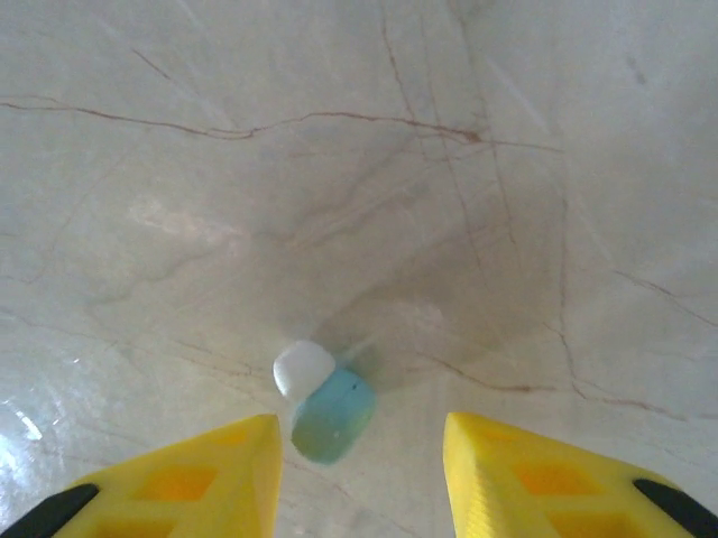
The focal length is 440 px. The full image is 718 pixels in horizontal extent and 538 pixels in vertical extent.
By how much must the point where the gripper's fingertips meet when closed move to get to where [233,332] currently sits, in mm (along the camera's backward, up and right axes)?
(-2, 22, -27)

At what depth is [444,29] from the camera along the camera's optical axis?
0.062 metres

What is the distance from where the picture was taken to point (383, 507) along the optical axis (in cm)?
11.8

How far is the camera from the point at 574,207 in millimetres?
72

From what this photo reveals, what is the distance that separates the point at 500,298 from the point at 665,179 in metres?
0.032

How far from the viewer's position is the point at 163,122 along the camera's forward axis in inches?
2.93

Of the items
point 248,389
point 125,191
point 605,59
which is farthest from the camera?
point 248,389

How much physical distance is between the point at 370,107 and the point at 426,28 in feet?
0.044

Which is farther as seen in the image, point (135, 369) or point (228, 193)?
point (135, 369)

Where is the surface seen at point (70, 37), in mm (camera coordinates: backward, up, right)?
(-70, 37, -45)

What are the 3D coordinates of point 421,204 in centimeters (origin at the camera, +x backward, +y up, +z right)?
(-7.5, 1.1, 1.2)

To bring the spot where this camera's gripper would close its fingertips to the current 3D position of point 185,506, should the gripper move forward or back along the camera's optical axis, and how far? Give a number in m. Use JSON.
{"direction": "back", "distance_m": 0.034}

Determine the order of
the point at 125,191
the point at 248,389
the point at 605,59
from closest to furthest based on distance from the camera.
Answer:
the point at 605,59, the point at 125,191, the point at 248,389

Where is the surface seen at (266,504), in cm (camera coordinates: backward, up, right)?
(-8.2, -4.4, -1.6)

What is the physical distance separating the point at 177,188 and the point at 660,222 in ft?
0.272

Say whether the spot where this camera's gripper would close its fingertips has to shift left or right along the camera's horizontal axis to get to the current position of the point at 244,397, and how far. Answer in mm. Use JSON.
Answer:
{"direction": "left", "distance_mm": 27}

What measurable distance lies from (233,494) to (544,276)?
0.204 ft

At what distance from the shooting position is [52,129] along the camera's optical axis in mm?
78

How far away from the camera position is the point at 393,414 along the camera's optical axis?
0.100 metres

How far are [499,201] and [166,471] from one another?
0.230 feet

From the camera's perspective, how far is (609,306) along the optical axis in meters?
0.080

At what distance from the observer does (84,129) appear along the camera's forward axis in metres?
0.077

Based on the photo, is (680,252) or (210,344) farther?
(210,344)

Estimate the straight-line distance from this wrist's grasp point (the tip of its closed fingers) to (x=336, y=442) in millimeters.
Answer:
5

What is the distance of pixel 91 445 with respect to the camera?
0.122 m

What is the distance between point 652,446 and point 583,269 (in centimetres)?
4.9
